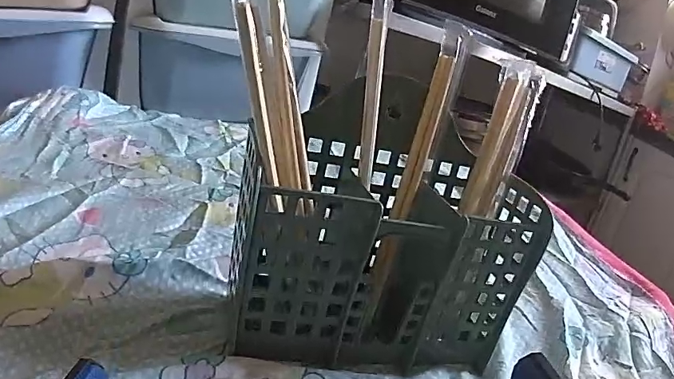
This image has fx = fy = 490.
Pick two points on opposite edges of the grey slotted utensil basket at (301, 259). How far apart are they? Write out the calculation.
Real span: about 17.6 cm
Opposite edges: (374, 365), (413, 81)
Span in the image = sqrt((413 - 374)^2 + (365 - 81)^2) = 287 px
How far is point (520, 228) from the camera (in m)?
0.26
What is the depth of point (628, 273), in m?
0.53
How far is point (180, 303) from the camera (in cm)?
29.8
